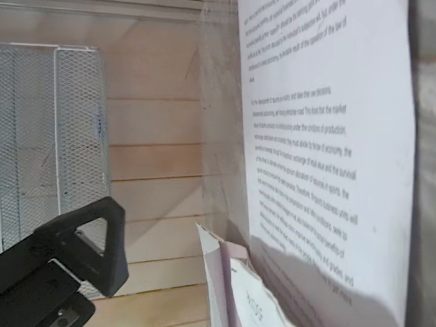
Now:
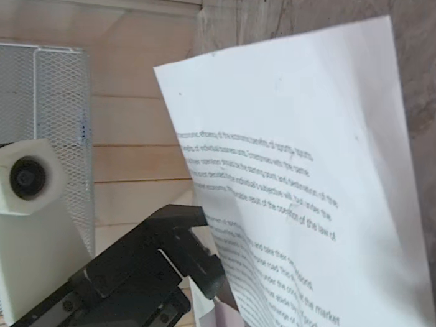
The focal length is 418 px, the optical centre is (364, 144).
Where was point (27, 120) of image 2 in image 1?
[49, 122]
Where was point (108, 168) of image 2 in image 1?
[124, 167]
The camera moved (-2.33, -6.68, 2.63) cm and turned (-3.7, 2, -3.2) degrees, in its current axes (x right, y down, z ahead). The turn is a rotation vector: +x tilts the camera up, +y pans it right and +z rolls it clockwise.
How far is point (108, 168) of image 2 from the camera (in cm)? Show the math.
Same point in image 1: (124, 167)
Lens distortion: small
Without the rotation = (124, 167) rotated by (3.7, -2, 3.2) degrees = (104, 126)
Disparity in y = 126 - 168 = -42 px
Pixels from centre = 126 - 144 = -18 px
Depth = (focal length · move down - pixels from centre · move ahead) / disparity = (418 · (-6.68) - (-18) · 2.63) / (-42) = (-2792.24 - (-47.34)) / (-42) = -2744.9 / (-42) = 65.4 cm
